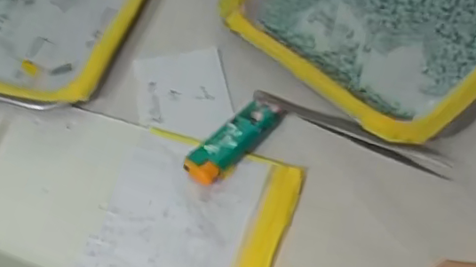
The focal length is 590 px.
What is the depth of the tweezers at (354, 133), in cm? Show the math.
Edge pixels: (253, 94), (452, 168)
True size across the line of sight ≈ 13.8 cm
Size in the image = √((452 - 253)² + (168 - 94)²) = 212 px
Depth = focal length × true size / size in the image = 590 × 13.8 / 212 = 38.4 cm
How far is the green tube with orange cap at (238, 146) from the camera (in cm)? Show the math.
Edge pixels: (191, 177), (275, 106)
True size across the line of sight ≈ 7.1 cm
Size in the image = √((275 - 191)² + (177 - 106)²) = 110 px
Depth = focal length × true size / size in the image = 590 × 7.1 / 110 = 38.1 cm
